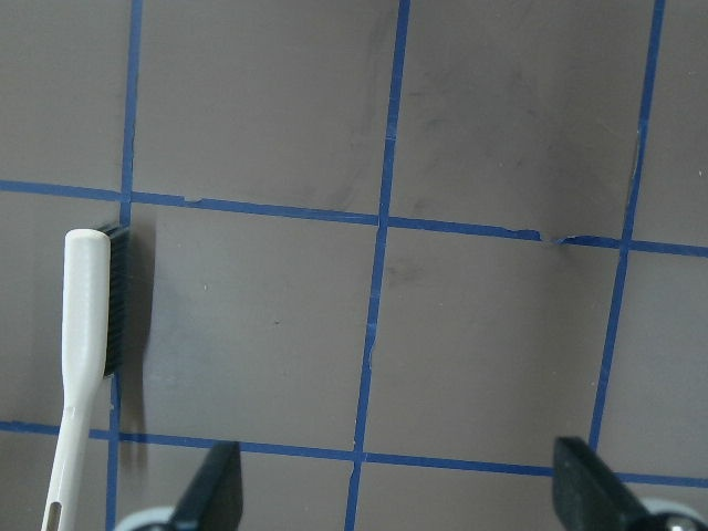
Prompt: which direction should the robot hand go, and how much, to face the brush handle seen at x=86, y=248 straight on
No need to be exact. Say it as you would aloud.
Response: Left by twenty-four centimetres and up by five centimetres

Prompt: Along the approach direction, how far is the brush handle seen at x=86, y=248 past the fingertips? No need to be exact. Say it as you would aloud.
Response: Twenty-eight centimetres

